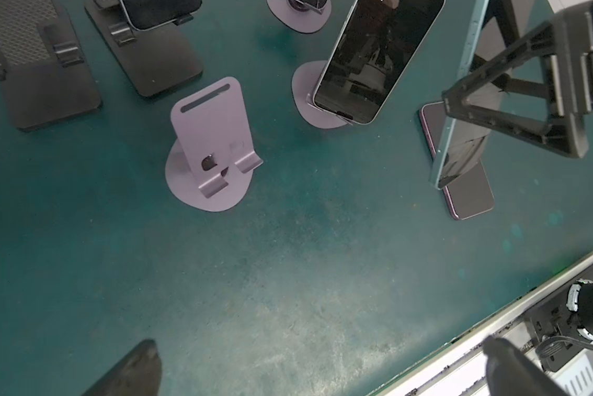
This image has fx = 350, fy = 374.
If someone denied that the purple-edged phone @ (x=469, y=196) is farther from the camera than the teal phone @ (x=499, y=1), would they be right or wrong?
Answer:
wrong
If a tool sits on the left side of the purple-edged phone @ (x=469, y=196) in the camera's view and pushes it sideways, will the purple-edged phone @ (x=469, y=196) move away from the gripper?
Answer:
yes
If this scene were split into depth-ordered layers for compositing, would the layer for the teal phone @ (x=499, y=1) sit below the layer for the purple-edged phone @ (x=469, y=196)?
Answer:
no
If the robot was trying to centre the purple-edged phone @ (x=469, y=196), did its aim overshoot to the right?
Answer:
no
